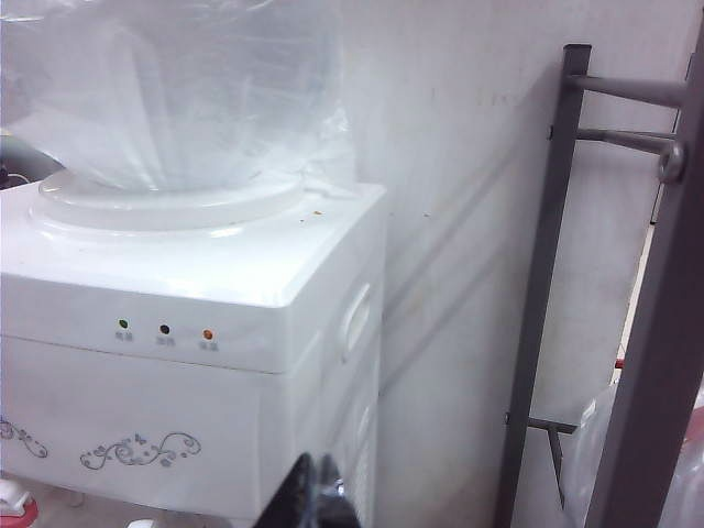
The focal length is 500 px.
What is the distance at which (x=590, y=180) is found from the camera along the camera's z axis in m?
0.461

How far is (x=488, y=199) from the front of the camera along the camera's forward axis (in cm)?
49.7

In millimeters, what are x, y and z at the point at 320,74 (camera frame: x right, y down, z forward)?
(-25, -126, 336)

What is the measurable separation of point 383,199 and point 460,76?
0.441 ft

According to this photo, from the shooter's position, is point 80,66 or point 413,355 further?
point 413,355

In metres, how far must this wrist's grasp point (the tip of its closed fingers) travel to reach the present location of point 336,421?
0.302

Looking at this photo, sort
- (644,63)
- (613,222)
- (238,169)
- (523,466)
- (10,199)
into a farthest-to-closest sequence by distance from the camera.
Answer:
(523,466) > (613,222) > (644,63) > (10,199) > (238,169)

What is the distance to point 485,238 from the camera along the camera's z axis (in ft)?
1.679

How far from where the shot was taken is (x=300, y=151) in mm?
355

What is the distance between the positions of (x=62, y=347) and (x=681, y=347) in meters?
0.296

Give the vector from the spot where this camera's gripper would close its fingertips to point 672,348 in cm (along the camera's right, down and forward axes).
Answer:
(11.1, -0.9, 6.8)

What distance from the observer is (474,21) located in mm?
448

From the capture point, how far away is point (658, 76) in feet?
1.404

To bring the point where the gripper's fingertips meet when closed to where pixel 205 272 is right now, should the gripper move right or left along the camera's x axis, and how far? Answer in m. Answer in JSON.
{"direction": "left", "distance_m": 0.074}

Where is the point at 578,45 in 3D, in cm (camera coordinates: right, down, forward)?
(18.5, -18.2, 42.3)

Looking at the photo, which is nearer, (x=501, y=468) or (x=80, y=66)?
(x=80, y=66)

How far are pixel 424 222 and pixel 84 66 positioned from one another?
13.55 inches

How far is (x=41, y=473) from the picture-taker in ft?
1.057

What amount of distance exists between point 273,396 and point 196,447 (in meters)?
0.060

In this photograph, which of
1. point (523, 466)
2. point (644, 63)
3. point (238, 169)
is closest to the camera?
point (238, 169)

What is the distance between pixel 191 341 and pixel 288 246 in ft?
0.269

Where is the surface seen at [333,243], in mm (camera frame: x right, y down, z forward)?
(-16, -12, 323)

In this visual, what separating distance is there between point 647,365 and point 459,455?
490mm

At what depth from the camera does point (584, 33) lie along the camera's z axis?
0.428 meters

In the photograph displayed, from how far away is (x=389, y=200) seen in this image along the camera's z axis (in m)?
0.528

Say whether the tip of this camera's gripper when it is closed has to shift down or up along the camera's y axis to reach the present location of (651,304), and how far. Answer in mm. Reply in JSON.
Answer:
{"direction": "up", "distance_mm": 24}

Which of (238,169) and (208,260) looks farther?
(238,169)
